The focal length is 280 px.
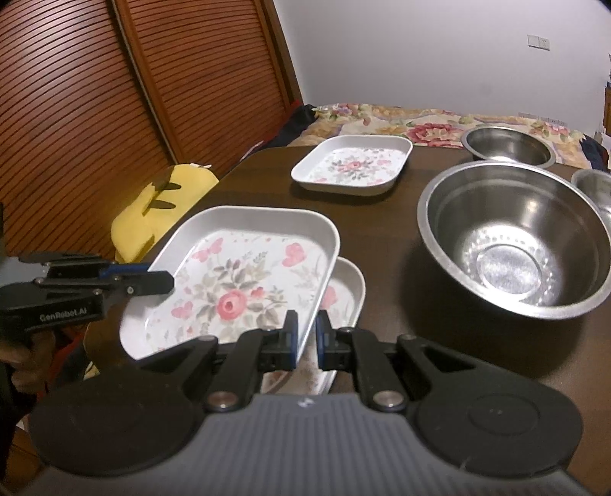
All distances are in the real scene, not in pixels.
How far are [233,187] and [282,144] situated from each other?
2.344 ft

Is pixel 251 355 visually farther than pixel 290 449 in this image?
Yes

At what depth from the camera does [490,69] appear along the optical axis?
1.262m

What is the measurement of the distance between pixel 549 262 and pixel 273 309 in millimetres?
226

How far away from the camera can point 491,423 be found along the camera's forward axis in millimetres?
41

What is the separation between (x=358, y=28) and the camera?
1488 mm

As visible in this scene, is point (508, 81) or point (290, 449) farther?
point (508, 81)

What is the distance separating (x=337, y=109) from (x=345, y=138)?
100.3 cm

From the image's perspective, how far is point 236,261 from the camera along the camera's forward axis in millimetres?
185

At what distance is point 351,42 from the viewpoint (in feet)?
5.213

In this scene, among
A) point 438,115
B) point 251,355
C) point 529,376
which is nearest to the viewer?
point 251,355

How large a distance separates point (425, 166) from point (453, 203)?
5.66 inches

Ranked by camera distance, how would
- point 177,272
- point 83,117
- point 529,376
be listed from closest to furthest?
1. point 529,376
2. point 177,272
3. point 83,117

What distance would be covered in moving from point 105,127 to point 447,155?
2.702 feet

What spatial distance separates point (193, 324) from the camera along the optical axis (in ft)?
0.533

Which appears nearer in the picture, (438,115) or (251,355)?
(251,355)

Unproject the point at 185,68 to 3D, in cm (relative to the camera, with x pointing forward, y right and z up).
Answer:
(72.3, -40.7, 60.2)

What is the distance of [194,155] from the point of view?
2.813 ft

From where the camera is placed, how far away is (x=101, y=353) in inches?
8.69

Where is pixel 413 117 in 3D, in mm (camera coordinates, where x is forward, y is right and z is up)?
(1128, 481, 610)

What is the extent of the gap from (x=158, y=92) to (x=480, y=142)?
2.767ft

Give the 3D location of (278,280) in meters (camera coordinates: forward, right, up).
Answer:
(0.167, -0.018, -0.018)

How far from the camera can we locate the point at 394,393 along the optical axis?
0.187 feet
